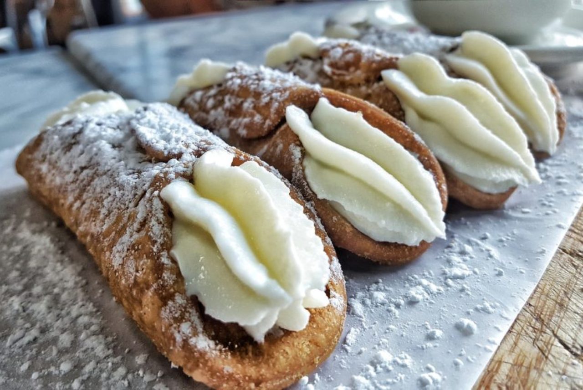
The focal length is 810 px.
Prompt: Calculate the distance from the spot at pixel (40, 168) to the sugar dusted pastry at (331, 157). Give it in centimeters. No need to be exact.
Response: 10cm

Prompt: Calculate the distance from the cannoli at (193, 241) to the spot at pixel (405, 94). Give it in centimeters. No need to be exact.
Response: 10cm

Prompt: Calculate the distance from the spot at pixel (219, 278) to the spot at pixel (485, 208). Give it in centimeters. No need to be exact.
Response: 10cm

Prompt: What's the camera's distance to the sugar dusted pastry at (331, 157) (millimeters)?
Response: 229mm

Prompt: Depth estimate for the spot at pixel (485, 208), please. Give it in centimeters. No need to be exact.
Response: 26cm

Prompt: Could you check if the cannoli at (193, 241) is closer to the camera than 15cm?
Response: nope

